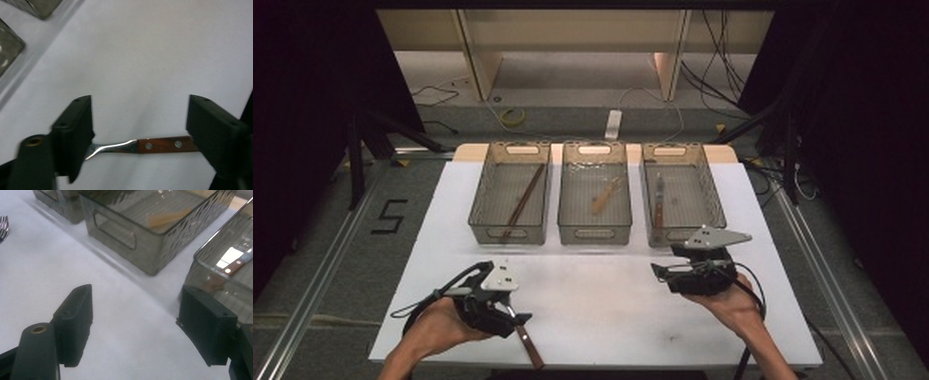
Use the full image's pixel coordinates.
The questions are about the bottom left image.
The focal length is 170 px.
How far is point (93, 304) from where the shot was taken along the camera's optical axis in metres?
0.225

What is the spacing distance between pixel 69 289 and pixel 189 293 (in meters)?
0.185

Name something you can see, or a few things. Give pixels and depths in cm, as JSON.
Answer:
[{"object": "knife", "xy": [248, 256], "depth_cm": 27.2}]

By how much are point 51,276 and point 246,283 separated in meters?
0.279

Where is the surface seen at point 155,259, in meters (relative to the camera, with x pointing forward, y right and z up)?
(0.223, 0.037, 0.032)

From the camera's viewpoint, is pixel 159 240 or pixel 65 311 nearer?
pixel 65 311

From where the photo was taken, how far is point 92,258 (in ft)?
0.893

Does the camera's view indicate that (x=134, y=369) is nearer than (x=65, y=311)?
No

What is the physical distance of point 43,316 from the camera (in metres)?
0.213

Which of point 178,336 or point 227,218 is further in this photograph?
point 227,218

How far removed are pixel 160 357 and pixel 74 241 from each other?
8.88 inches

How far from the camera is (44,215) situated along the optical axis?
0.340 meters

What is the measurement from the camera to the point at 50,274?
0.831 ft

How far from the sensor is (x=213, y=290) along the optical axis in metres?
0.173

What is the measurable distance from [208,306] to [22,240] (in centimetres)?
32.3

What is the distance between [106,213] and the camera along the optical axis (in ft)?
0.738

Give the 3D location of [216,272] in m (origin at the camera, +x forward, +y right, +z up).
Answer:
(0.158, 0.081, 0.011)

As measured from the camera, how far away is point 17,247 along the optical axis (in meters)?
0.286
